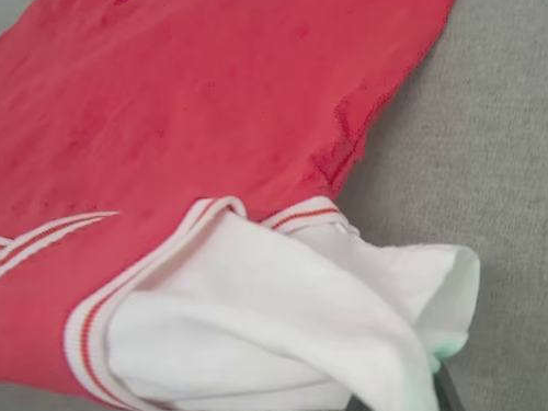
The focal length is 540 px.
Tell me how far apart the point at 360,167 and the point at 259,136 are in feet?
0.16

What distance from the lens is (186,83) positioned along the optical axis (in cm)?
31.1

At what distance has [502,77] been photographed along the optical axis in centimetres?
24.6

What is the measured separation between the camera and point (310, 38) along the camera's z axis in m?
0.30

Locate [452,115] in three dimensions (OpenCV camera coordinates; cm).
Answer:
(8.0, -4.2, 24.4)

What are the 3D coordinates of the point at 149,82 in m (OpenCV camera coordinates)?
(-0.064, -0.064, 0.324)

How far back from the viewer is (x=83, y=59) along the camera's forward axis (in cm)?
36.6

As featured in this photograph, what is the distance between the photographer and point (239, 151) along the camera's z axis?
10.19 inches

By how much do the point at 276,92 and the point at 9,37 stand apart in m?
0.25

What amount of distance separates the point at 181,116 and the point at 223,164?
2.02 inches

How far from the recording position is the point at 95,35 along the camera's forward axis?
0.39m

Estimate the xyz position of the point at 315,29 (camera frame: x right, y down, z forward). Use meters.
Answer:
(0.023, -0.091, 0.299)

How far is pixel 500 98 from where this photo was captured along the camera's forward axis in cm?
24.0

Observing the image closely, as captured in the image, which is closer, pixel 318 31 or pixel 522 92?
pixel 522 92

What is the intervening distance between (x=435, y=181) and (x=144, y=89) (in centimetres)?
17.2

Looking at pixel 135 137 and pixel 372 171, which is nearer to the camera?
pixel 372 171

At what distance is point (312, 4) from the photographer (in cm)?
31.3

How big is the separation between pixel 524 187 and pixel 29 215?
229mm

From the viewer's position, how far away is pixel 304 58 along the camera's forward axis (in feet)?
0.94

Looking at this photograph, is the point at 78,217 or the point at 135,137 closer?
the point at 78,217
